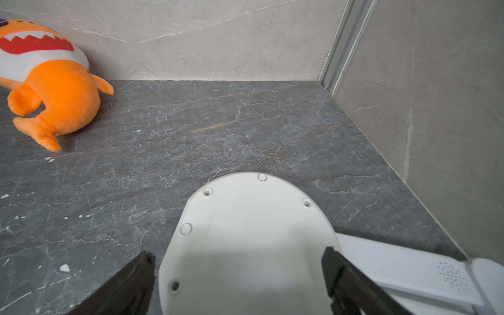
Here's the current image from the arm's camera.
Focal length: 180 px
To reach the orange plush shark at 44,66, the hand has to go left.
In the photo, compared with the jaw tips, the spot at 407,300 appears lower.
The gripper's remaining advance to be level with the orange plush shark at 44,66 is 203 mm.
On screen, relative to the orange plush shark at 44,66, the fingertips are lower.
